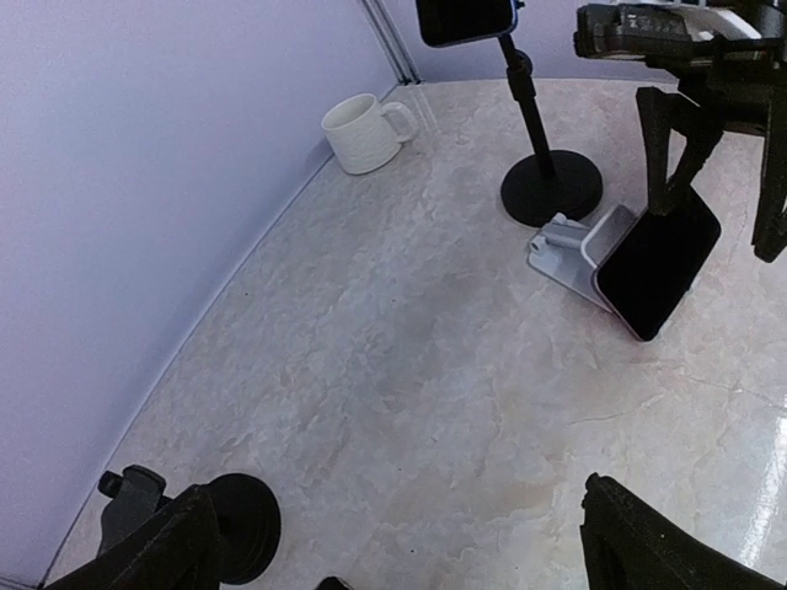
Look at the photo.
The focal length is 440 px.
Would someone who claims the dark phone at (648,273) lies left of the image centre be mistaken?
Yes.

To bring the dark phone and the gripper together by moving only the dark phone, which way should it go in the camera view: right or left?
Left.

